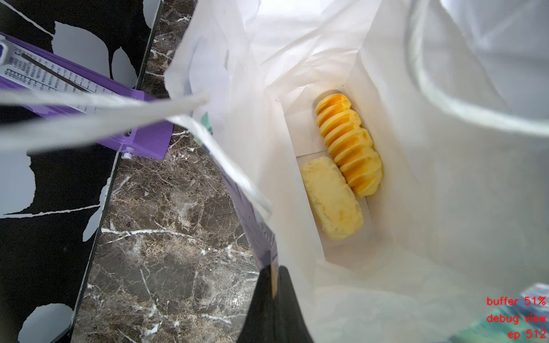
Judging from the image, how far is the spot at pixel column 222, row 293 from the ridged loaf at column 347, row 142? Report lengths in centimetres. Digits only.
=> 28.3
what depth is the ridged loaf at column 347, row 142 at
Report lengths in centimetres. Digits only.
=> 25.9
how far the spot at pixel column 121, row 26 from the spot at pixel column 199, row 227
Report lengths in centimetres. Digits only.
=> 39.9
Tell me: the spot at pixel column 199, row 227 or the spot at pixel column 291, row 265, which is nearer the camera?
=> spot at pixel column 291, row 265
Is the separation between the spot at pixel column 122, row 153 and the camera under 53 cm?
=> yes
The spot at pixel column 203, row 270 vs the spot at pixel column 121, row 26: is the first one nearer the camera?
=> yes
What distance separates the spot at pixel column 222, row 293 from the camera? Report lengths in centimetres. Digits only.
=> 30.0
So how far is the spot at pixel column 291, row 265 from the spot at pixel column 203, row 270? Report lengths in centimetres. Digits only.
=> 20.9
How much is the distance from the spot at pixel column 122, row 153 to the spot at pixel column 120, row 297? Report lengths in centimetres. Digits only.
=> 22.7
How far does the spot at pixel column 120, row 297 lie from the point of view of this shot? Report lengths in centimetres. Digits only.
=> 31.3
